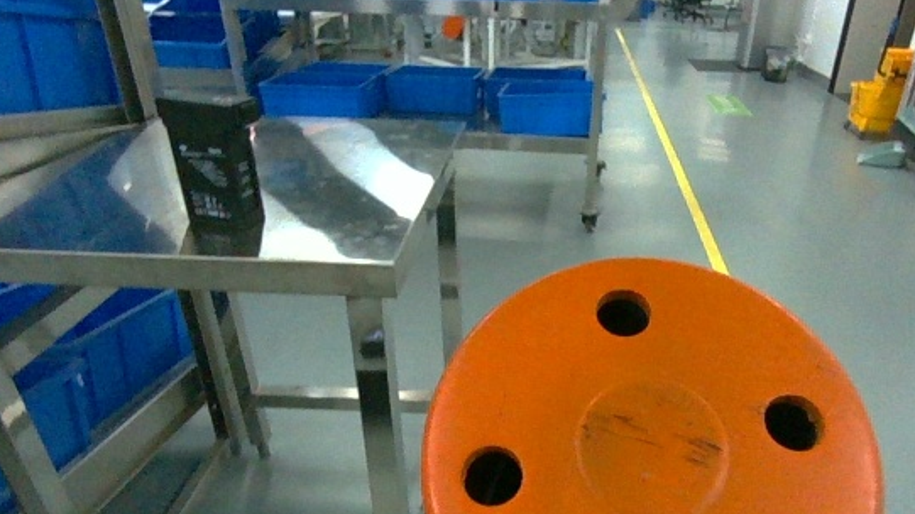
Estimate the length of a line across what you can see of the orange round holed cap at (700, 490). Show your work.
Real span ≈ 4.4 cm
Opposite edges: (422, 458), (881, 512)
Apparent span = √((881 - 422)² + (512 - 458)²) = 462 px
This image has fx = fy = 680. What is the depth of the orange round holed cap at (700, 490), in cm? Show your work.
Distance = focal length · real span / apparent span = 680 · 4.4 / 462 = 6.5 cm
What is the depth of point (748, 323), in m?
0.07
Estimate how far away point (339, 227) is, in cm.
76.4
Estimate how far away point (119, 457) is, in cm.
120.7
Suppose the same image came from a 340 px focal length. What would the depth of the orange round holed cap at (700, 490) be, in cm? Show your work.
Distance = focal length · real span / apparent span = 340 · 4.4 / 462 = 3.2 cm
